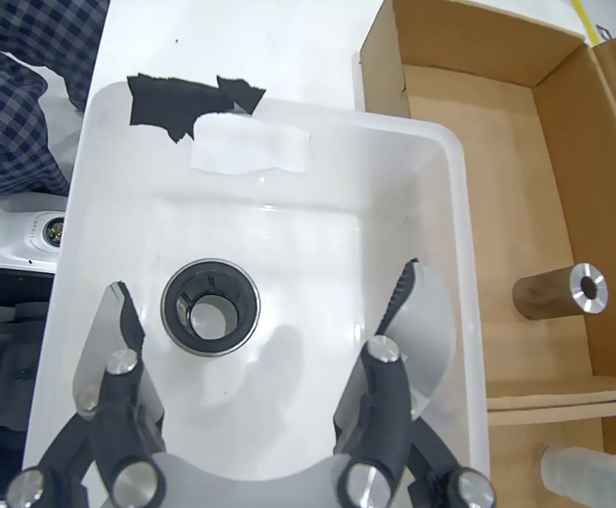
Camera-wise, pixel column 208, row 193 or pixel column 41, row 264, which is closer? pixel column 208, row 193
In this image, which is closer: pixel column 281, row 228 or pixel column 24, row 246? pixel column 281, row 228
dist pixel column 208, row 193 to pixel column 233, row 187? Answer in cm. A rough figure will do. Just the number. 2
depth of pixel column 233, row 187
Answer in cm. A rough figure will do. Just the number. 23
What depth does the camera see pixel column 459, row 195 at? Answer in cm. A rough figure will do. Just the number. 18
